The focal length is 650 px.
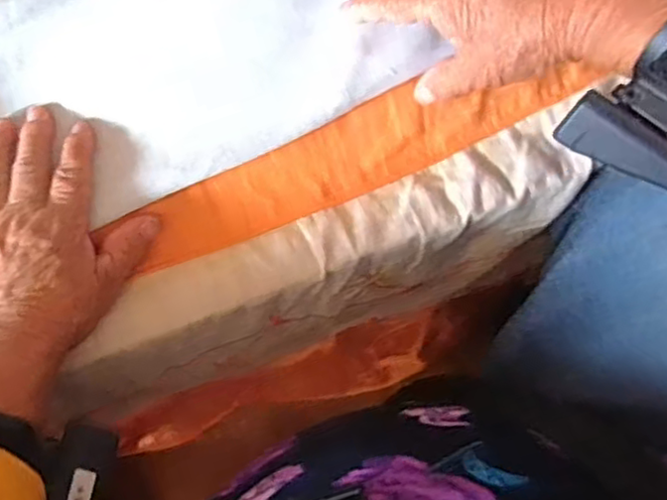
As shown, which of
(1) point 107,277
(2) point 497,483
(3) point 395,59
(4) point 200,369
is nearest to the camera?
(2) point 497,483

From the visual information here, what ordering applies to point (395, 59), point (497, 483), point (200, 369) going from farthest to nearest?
point (200, 369) → point (395, 59) → point (497, 483)

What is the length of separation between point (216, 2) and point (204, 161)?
107 millimetres

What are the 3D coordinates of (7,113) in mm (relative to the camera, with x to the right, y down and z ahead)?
(-208, -87, 387)

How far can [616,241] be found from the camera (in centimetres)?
39.0

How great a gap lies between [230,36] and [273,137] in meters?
0.073

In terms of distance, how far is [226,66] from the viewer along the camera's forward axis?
405 mm

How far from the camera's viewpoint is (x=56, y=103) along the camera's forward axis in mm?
396

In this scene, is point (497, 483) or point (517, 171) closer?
point (497, 483)

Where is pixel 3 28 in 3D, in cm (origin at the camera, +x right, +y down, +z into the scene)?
(-20.9, -14.1, 38.4)

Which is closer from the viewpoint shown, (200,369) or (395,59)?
(395,59)

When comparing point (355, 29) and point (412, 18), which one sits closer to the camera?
point (412, 18)

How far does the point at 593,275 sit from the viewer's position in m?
0.394

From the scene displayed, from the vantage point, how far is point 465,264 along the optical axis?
1.611 feet

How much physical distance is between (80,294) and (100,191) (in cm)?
6.8

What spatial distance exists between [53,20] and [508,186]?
305 mm

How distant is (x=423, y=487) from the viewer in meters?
0.283

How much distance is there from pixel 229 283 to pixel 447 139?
0.546 ft

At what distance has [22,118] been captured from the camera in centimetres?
38.7

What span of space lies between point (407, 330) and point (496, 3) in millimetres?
338

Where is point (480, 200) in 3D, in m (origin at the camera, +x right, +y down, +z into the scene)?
(0.087, -0.030, 0.417)

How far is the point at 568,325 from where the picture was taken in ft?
1.312

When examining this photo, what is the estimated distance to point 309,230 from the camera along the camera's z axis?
1.322ft
